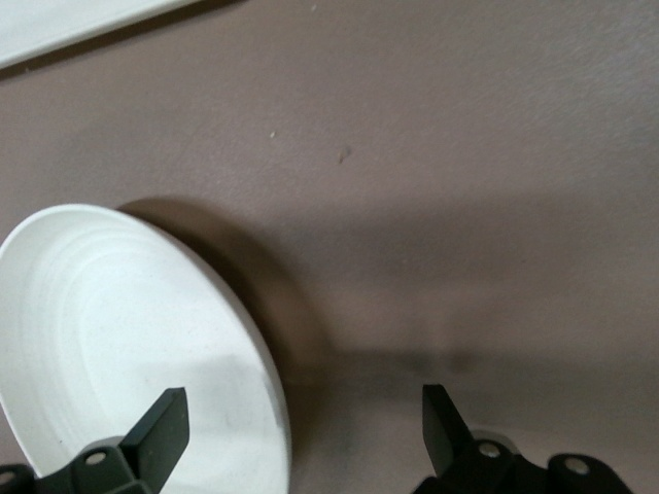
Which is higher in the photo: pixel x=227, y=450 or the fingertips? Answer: the fingertips
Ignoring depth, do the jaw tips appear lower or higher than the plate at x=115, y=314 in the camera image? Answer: lower
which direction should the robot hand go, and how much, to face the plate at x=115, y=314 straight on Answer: left by 10.8 cm, up by 1.7 cm
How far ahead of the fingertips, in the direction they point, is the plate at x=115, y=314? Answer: 5.7 cm
